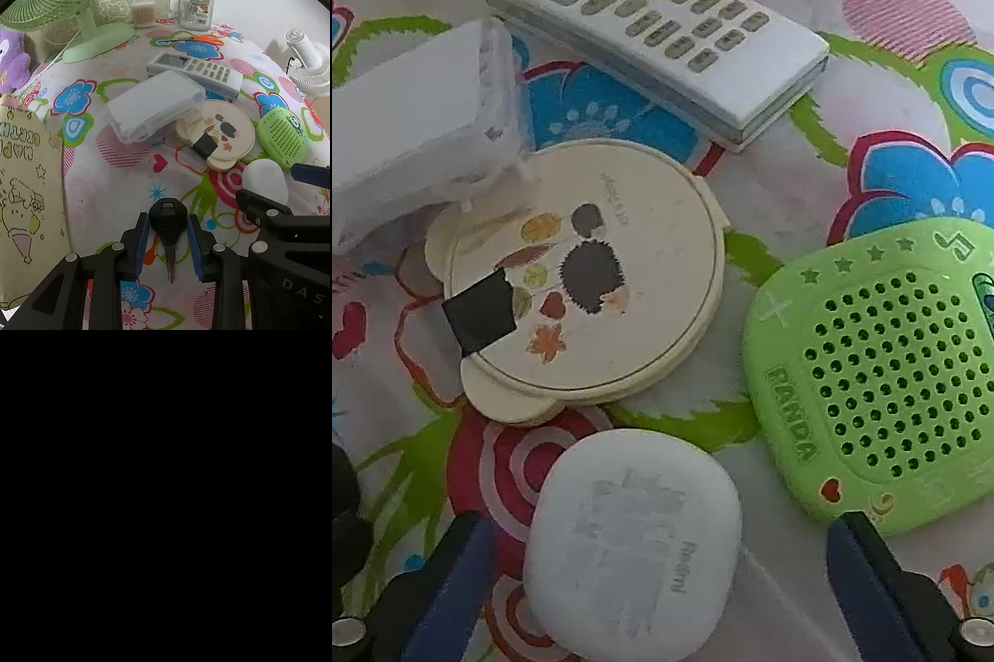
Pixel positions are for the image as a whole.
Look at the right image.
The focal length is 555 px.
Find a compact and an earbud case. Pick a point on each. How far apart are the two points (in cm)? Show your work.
Compact: at (576, 293), depth ≈ 13.4 cm
Earbud case: at (635, 549), depth ≈ 10.9 cm
Difference across the image ≈ 5.8 cm
Depth difference = 13.4 - 10.9 = 2.5 cm
Straight-line distance = sqrt(difference across the image^2 + depth difference^2) = sqrt(5.8^2 + 2.5^2) = 6.3 cm
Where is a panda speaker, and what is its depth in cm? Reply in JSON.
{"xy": [908, 373], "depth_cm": 12.4}
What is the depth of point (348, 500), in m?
0.131
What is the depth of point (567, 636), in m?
0.108
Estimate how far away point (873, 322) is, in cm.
12.7
